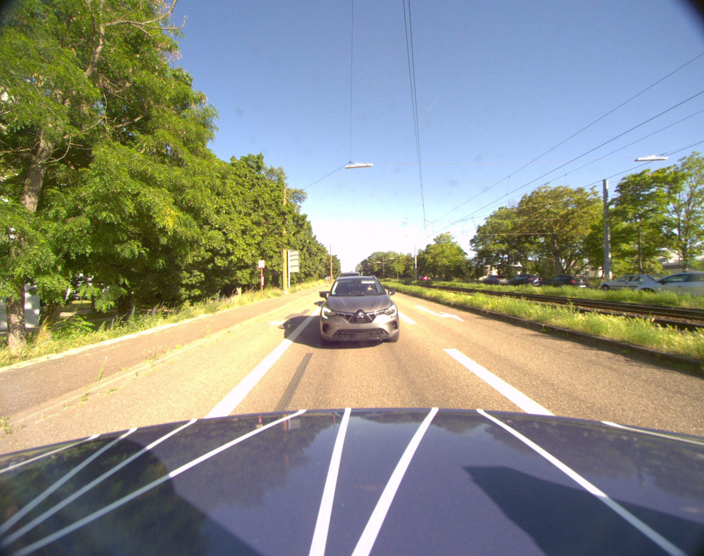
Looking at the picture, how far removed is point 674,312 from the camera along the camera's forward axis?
10170 mm

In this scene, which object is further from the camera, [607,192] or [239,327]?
[607,192]

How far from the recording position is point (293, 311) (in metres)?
13.6

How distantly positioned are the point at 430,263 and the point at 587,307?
68.9 m

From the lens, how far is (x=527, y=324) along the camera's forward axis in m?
7.31

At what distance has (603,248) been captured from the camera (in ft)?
96.6

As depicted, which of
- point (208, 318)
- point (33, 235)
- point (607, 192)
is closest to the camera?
point (33, 235)

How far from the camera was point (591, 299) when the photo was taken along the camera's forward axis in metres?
14.0

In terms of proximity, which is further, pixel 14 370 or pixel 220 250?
pixel 220 250

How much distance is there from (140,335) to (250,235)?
723 centimetres

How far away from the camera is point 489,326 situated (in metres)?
8.13

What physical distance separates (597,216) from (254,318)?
1934 inches

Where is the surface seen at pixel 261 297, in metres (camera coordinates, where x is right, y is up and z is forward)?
(-6.49, -1.39, 18.31)

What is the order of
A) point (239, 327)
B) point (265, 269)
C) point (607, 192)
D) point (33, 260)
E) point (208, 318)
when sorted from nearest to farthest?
point (33, 260) → point (239, 327) → point (208, 318) → point (265, 269) → point (607, 192)

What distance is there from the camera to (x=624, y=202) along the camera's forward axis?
24092 mm

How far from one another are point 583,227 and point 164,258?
47.7 m

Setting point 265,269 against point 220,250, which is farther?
point 265,269

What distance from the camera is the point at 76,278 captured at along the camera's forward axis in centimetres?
759

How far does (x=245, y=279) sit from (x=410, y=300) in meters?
13.3

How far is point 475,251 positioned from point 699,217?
32.4m

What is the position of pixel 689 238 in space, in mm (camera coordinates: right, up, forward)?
(32319, 3790, 25082)

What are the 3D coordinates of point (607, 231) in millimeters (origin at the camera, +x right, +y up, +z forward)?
(26538, 4783, 27031)

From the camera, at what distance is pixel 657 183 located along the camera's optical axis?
23.2 meters
